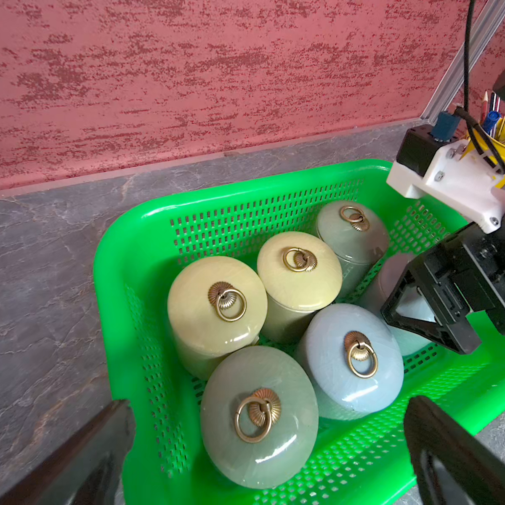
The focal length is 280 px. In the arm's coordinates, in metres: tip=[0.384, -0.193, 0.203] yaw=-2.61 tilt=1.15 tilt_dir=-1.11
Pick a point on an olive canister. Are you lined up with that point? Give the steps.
Olive canister: pixel (217, 297)
Where the gripper would land if it went straight down: (240, 447)
Gap right in the picture ≈ -0.025 m
Gap up in the picture ≈ 0.090 m
Picture right, in the arm's axes = (cos(yaw), sin(yaw)) = (cos(-2.61), sin(-2.61)) = (-0.862, -0.507)
Picture up, in the arm's axes = (-sin(yaw), cos(yaw)) = (0.507, -0.862)
Move = gap right × picture right + gap up × picture up = -0.025 × (-0.862, -0.507) + 0.090 × (0.507, -0.862) = (0.067, -0.065) m
Target = tip + move = (0.384, -0.193) + (0.067, -0.065) = (0.451, -0.258) m
Distance to move = √(0.067² + (-0.065)²) = 0.093 m
Lined up (within 0.02 m)? 0.093 ≥ 0.02, so no
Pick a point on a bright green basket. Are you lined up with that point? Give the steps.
Bright green basket: pixel (357, 469)
Where the gripper would land if it went straight down: (240, 447)
Gap right in the picture ≈ 0.080 m
Gap up in the picture ≈ -0.008 m
Picture right, in the arm's axes = (cos(yaw), sin(yaw)) = (cos(-2.61), sin(-2.61)) = (-0.862, -0.507)
Picture up, in the arm's axes = (-sin(yaw), cos(yaw)) = (0.507, -0.862)
Move = gap right × picture right + gap up × picture up = 0.080 × (-0.862, -0.507) + (-0.008) × (0.507, -0.862) = (-0.073, -0.034) m
Target = tip + move = (0.384, -0.193) + (-0.073, -0.034) = (0.311, -0.227) m
Distance to move = √((-0.073)² + (-0.034)²) = 0.081 m
Lined up (within 0.02 m)? 0.081 ≥ 0.02, so no
